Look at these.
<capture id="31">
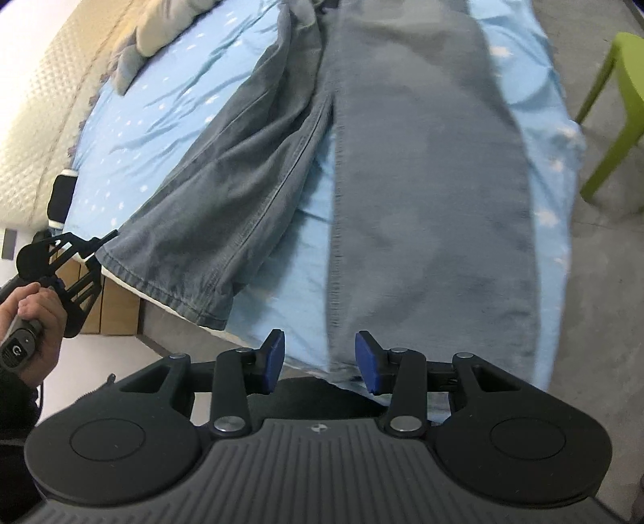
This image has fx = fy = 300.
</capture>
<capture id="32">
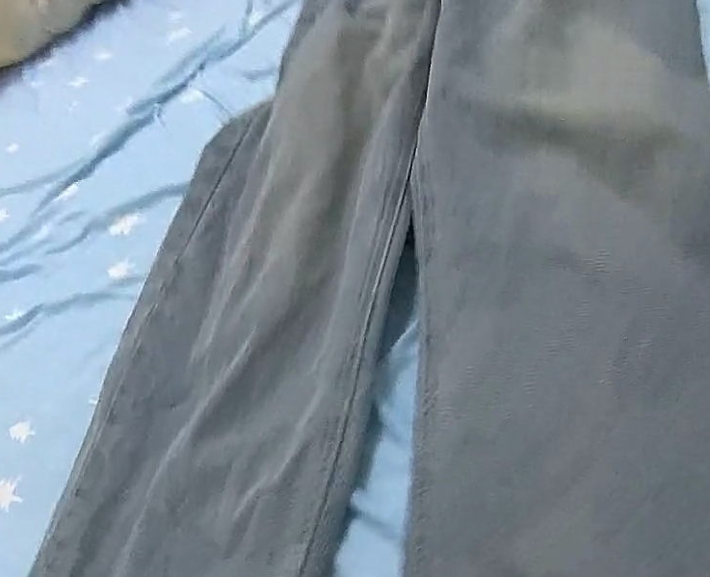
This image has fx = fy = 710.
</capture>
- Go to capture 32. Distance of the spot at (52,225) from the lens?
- The spot at (52,225) lies at roughly 635mm from the camera.
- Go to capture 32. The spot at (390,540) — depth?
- The spot at (390,540) appears at a camera distance of 327mm.
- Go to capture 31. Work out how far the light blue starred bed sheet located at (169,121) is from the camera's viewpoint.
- The estimated depth of the light blue starred bed sheet located at (169,121) from the camera is 558mm.
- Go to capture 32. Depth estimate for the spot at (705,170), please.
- From the lens, the spot at (705,170) is about 327mm away.
